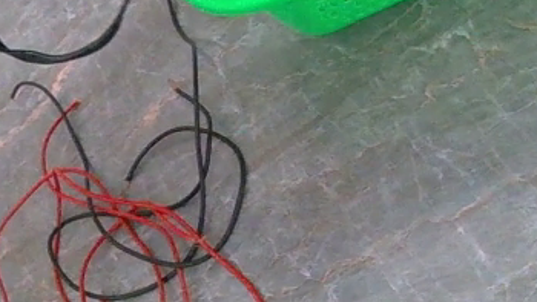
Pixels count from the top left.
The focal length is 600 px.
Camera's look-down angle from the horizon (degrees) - 56 degrees
